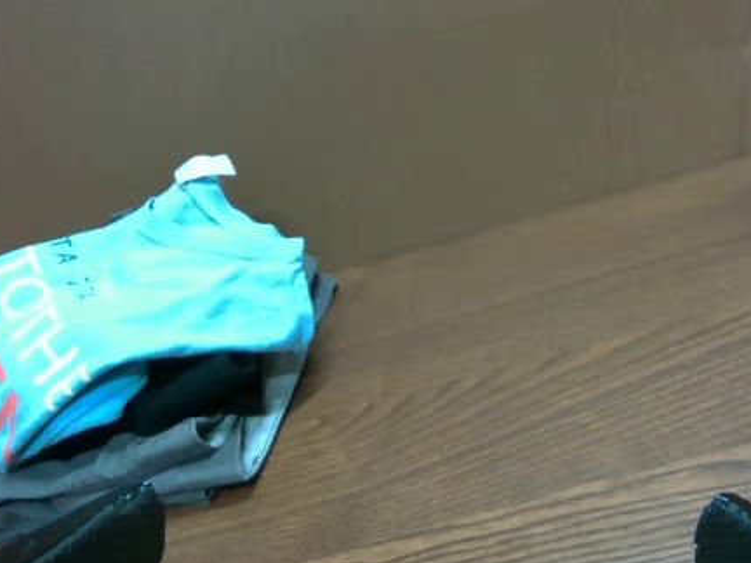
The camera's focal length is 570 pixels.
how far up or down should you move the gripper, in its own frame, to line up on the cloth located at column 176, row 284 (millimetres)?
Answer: 79 mm down
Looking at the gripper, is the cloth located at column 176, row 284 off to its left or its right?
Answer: Left
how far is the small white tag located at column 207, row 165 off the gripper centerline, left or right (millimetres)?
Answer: 186 mm to the left
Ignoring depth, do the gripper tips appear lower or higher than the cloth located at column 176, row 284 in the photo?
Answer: Lower
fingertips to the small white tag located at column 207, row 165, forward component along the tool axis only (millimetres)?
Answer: Approx. 394 mm
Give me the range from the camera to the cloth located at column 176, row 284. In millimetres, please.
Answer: Approx. 387 mm
